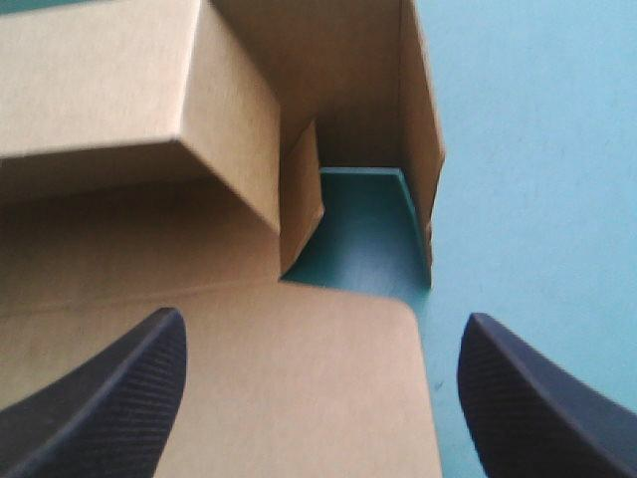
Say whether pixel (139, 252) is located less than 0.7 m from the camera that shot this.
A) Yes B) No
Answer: A
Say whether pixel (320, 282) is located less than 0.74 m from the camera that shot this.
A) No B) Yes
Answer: B
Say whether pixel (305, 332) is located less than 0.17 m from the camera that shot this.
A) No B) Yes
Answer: A
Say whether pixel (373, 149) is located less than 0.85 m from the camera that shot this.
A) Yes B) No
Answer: A
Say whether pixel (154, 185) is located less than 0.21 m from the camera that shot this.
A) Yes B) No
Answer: B
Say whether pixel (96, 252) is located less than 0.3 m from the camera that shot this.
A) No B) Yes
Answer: A
